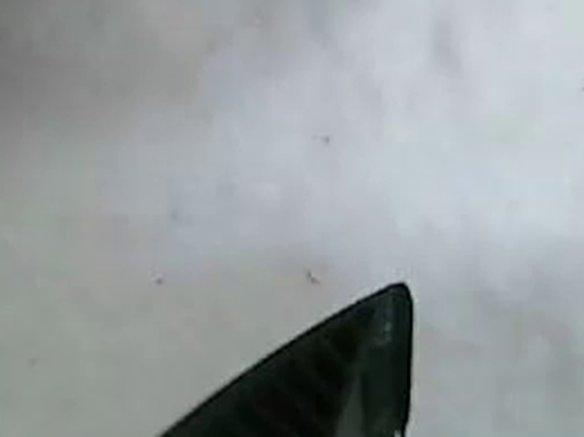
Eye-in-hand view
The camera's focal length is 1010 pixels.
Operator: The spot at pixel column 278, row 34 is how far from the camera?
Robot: 173 millimeters.
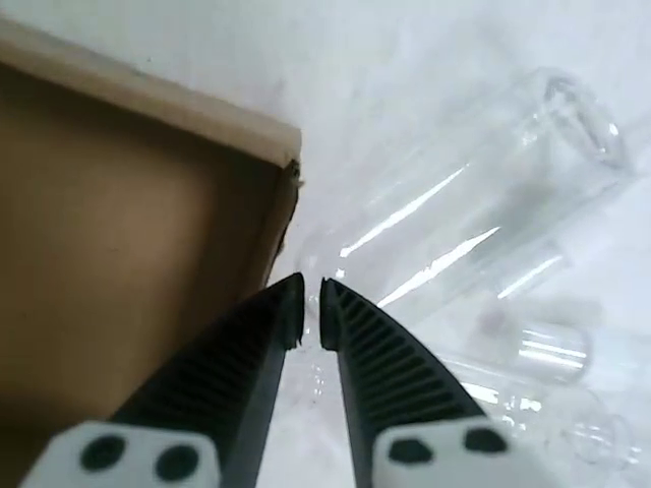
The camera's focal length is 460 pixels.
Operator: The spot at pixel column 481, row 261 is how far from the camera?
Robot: 161 millimeters.
